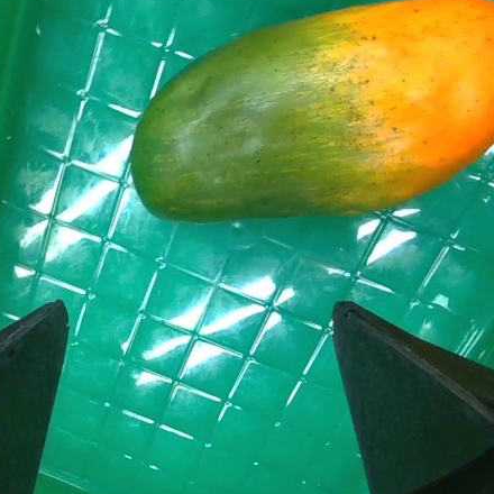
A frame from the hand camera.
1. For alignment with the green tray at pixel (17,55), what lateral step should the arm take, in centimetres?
Left 7.1 centimetres.
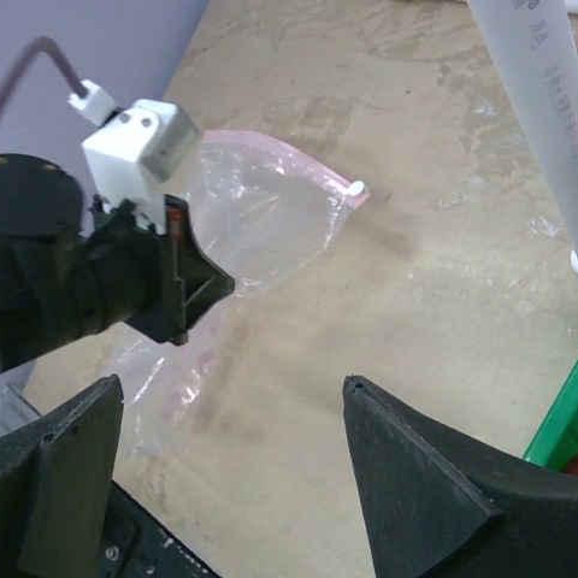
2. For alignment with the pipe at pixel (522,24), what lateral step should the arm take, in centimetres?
Right 9.3 centimetres.
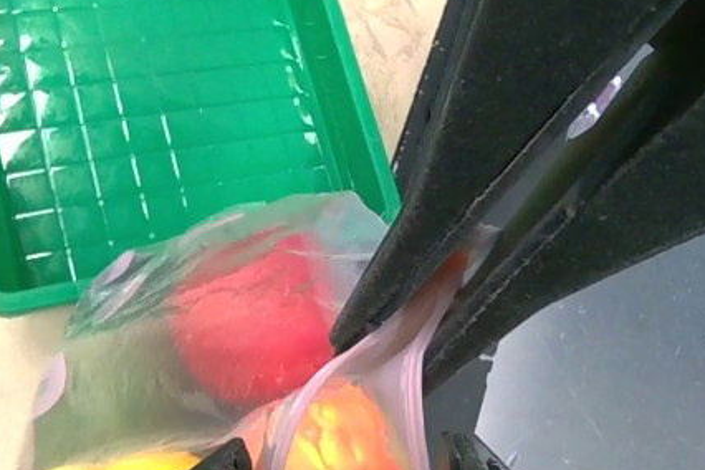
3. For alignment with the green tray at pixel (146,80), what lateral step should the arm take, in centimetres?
Left 15.8 centimetres.
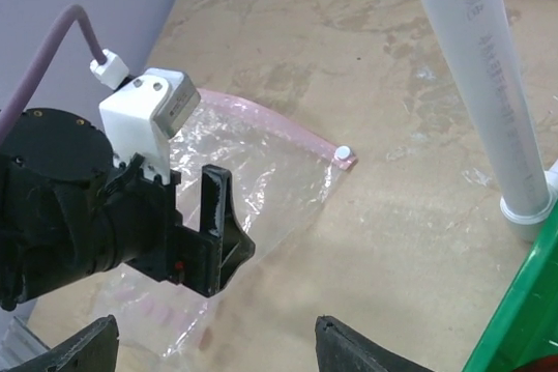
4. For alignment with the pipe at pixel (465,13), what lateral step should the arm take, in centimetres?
Right 9.2 centimetres.
